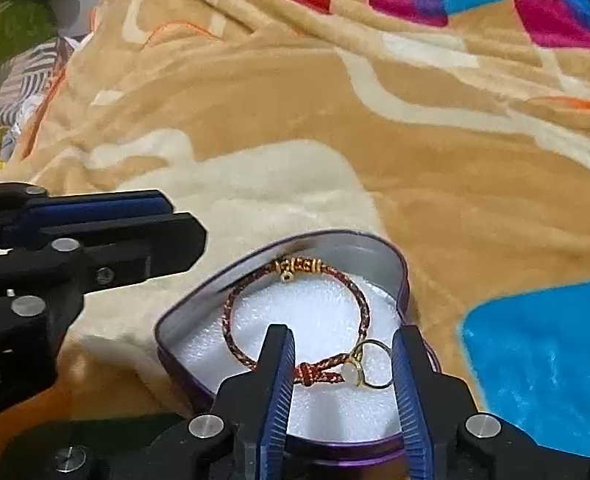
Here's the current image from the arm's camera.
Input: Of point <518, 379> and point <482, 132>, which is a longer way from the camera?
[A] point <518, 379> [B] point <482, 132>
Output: B
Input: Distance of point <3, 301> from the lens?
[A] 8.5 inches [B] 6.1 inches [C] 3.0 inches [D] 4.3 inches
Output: C
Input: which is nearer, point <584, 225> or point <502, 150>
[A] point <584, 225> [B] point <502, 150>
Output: A
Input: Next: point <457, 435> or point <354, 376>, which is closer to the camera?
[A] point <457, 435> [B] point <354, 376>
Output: A
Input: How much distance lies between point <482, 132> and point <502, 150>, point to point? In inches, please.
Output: 0.8 inches.
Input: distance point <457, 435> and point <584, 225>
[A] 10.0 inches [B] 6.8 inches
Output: B
